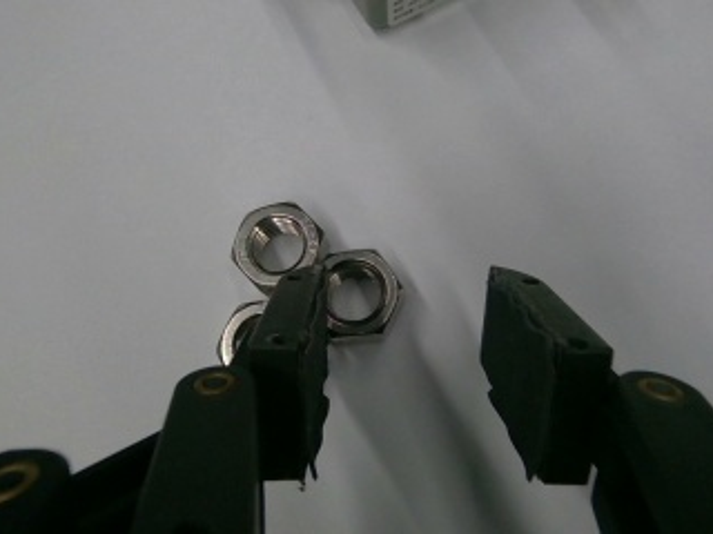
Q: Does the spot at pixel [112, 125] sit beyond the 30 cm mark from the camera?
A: no
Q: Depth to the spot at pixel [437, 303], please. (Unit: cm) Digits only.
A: 12.0
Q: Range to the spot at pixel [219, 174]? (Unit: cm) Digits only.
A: 13.6
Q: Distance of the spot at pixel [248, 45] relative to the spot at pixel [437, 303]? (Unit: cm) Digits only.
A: 9.7
